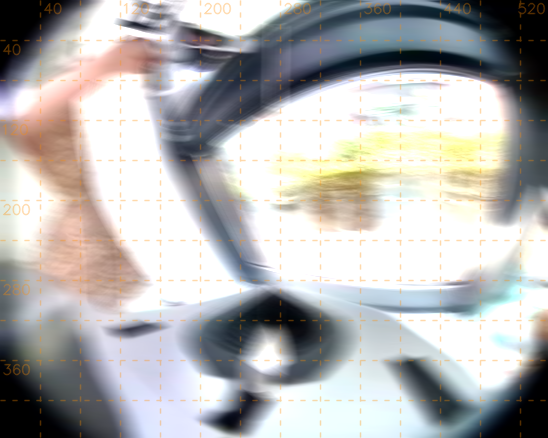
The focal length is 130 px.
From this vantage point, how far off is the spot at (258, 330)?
8.3 cm
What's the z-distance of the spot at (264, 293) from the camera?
9.6 cm
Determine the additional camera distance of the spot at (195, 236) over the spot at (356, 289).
7.3 cm
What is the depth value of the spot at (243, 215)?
56.5 cm
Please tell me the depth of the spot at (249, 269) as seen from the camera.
61.1 cm
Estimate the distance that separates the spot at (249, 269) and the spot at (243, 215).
26.9 cm
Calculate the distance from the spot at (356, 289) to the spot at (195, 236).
63.2 cm
